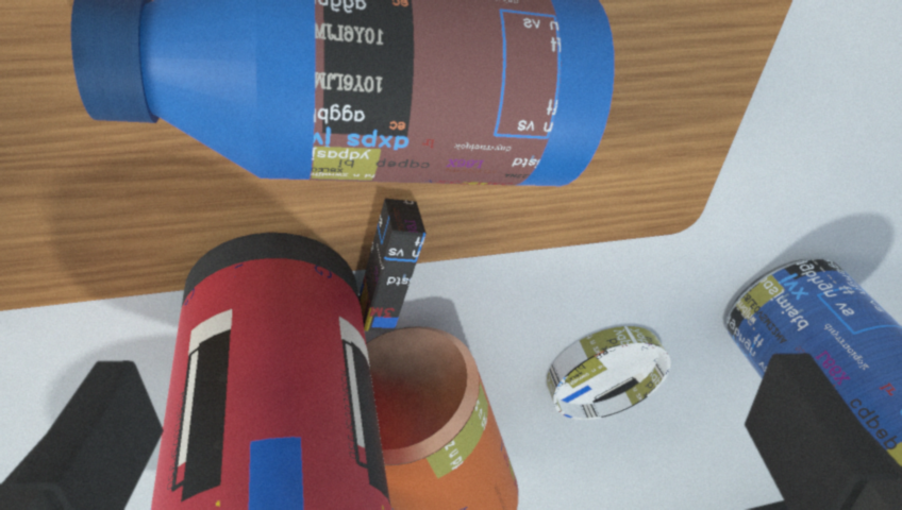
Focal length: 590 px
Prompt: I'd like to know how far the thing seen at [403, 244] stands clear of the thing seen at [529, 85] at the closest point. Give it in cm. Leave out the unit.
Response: 3.2

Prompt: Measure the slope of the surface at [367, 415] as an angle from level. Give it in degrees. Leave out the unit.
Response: 90

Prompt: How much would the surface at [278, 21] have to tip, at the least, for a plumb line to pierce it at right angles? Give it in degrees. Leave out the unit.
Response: 43

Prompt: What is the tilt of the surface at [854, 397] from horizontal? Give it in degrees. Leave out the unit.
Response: 90

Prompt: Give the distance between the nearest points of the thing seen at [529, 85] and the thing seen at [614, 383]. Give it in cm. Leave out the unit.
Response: 14.1

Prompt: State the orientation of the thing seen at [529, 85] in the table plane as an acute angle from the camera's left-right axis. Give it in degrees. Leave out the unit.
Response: 11

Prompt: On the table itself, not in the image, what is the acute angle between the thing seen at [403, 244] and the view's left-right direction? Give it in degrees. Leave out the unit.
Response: 73

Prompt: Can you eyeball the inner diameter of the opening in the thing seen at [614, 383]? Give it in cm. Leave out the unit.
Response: 6.4

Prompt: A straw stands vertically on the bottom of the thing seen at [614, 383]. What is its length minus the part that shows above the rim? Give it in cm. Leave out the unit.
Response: 0.9

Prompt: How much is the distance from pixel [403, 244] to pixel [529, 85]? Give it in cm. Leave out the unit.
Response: 8.6

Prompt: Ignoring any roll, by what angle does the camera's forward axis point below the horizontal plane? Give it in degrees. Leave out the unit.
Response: 46

